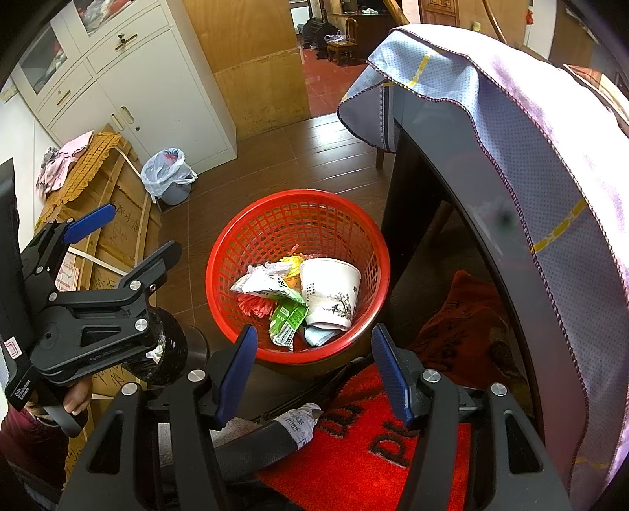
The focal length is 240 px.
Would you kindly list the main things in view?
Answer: A red basket holding a paper cup and wrappers, a table with a cloth, white cabinets, a small bin with a bag, red fabric and black gripper parts are in view.
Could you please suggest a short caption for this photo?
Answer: Red basket of litter beside a table
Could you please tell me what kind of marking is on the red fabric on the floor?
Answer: Dark lettering
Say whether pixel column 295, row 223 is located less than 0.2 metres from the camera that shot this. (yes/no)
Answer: no
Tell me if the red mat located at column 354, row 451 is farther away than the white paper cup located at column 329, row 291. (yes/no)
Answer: no
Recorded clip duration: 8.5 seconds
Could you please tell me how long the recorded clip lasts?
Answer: 8.5 seconds
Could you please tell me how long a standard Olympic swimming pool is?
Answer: 50 metres
